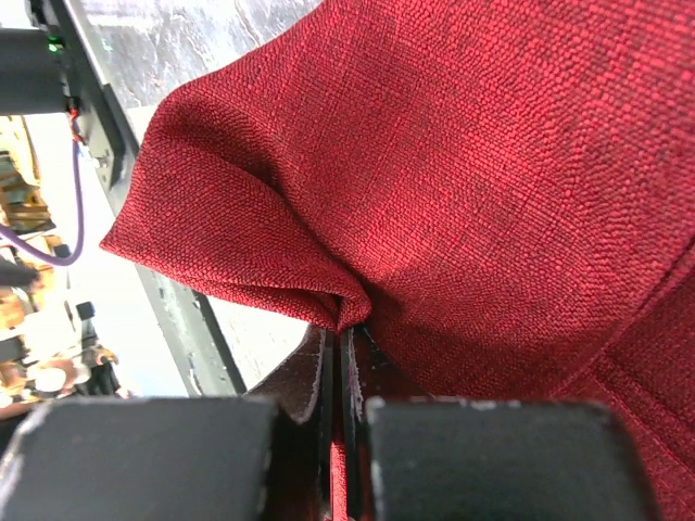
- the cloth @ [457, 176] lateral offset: right 27 millimetres
